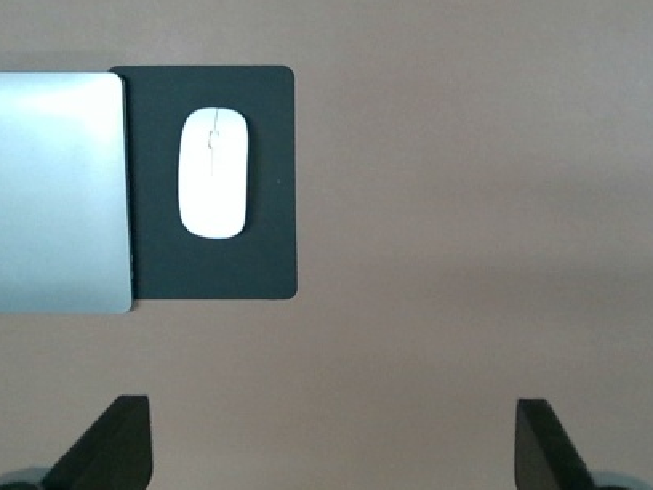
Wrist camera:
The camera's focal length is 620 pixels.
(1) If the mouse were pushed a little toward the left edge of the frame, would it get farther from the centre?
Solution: yes
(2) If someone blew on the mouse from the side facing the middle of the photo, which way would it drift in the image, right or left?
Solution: left
